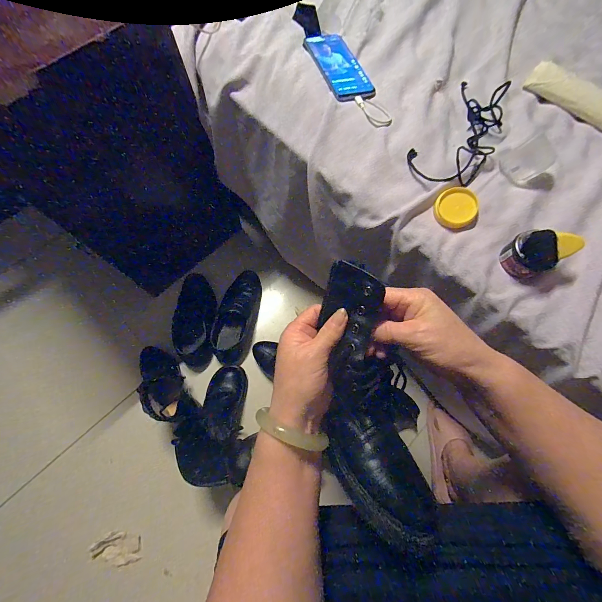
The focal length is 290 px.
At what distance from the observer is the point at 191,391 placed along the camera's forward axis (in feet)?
2.530

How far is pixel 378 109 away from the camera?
0.470 metres

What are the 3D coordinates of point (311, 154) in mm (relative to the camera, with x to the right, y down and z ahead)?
(17, -237, 471)

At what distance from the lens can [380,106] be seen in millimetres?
472

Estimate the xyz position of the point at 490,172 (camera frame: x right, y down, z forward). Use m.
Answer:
(0.276, -0.186, 0.423)

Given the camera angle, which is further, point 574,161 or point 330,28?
point 330,28

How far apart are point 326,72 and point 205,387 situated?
74.5 cm

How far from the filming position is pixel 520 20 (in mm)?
573

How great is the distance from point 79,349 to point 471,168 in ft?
3.133

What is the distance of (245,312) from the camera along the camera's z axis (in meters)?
0.831

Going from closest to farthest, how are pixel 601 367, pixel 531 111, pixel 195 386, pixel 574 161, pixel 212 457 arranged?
1. pixel 601 367
2. pixel 574 161
3. pixel 531 111
4. pixel 212 457
5. pixel 195 386

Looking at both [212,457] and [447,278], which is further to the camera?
[212,457]

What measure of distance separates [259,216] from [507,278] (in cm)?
54.3

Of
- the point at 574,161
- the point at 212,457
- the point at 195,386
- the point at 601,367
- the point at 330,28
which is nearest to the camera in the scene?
the point at 601,367

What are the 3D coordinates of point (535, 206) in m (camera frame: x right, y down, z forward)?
(0.329, -0.133, 0.408)

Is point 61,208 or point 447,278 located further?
point 61,208

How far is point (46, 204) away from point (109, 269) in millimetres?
196

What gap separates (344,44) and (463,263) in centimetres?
44.6

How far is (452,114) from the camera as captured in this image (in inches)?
18.47

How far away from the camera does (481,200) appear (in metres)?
0.411

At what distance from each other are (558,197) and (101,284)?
0.988 metres

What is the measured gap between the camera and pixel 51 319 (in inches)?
28.45

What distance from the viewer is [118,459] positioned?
2.530 feet
